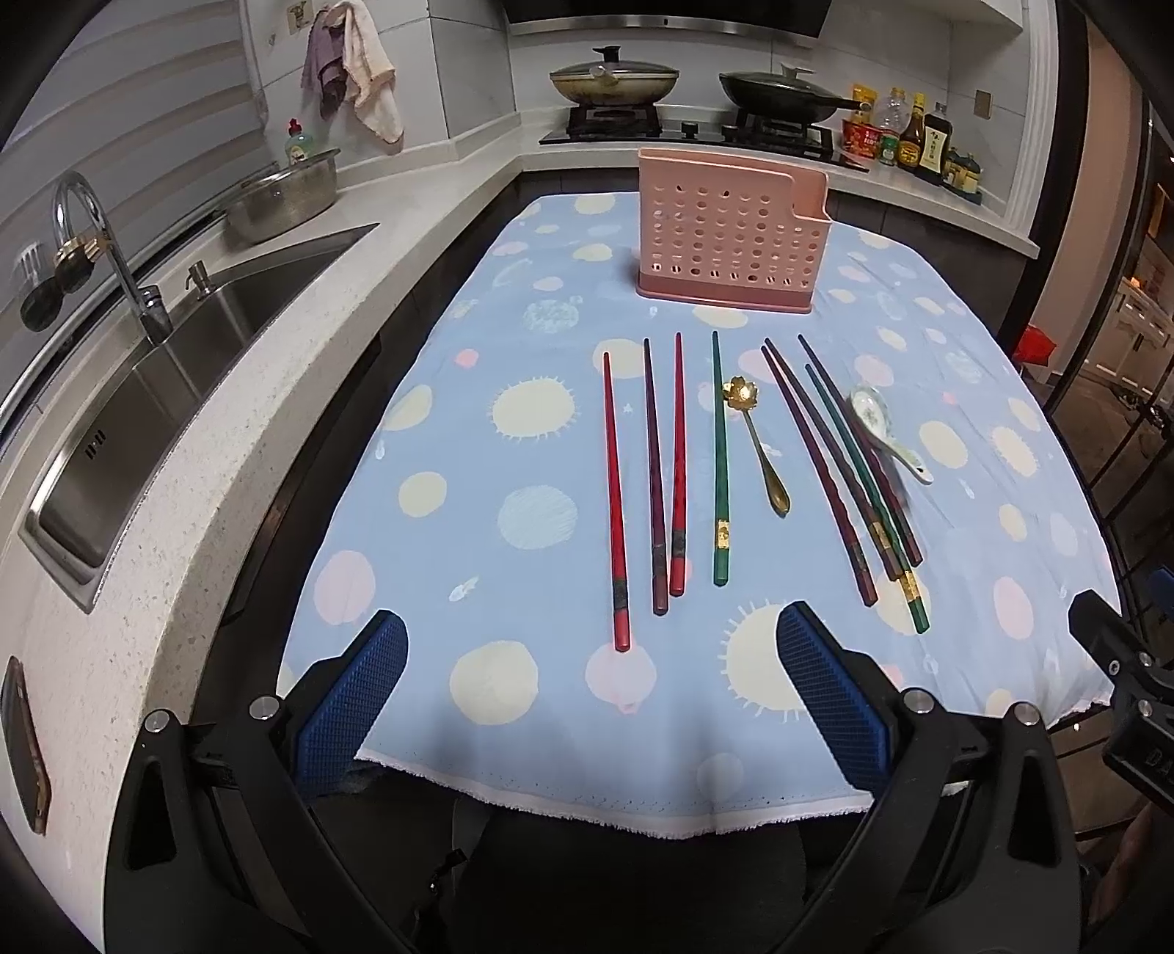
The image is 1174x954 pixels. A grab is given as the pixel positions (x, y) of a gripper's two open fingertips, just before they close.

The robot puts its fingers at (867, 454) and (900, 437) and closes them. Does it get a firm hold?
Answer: Yes

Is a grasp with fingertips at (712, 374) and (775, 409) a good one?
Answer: Yes

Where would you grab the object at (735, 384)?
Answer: [[701, 375], [779, 415]]

